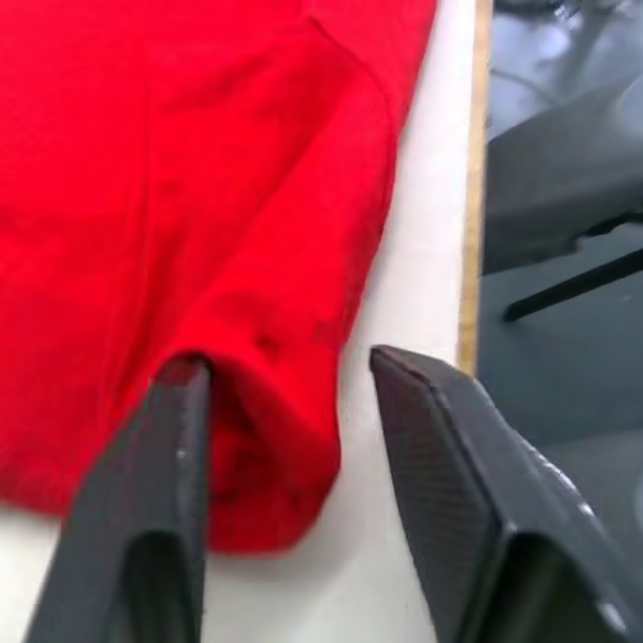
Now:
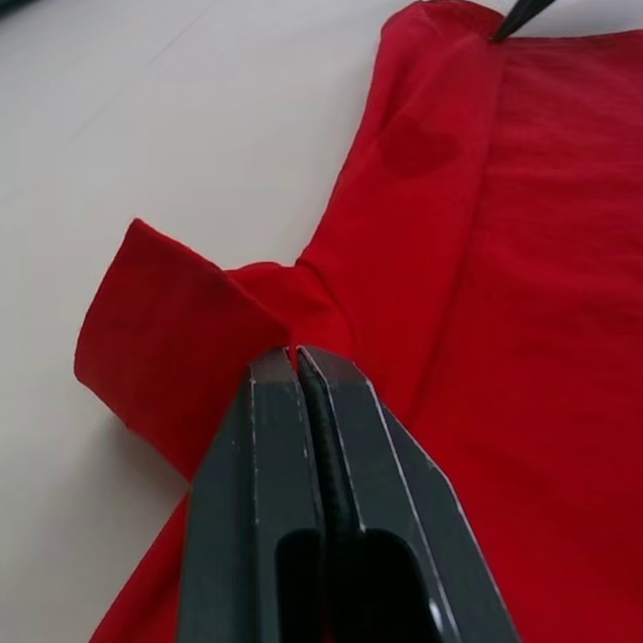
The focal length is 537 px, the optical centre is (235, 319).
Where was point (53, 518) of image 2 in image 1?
out of view
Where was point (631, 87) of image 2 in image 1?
out of view
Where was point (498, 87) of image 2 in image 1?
out of view
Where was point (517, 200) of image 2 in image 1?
out of view
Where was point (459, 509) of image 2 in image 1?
on the gripper
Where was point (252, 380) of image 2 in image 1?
on the gripper
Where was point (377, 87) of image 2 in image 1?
out of view
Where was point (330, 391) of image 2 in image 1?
on the gripper
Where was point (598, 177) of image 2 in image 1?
out of view
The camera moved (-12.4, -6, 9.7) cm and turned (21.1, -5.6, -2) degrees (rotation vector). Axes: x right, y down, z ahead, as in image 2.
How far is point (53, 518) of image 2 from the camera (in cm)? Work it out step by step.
Same point in image 1: out of view, so can't triangulate
Depth by eye ~ 12.5 cm
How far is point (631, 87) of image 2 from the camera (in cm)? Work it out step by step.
Same point in image 1: out of view, so can't triangulate
Depth by eye ~ 23.8 cm
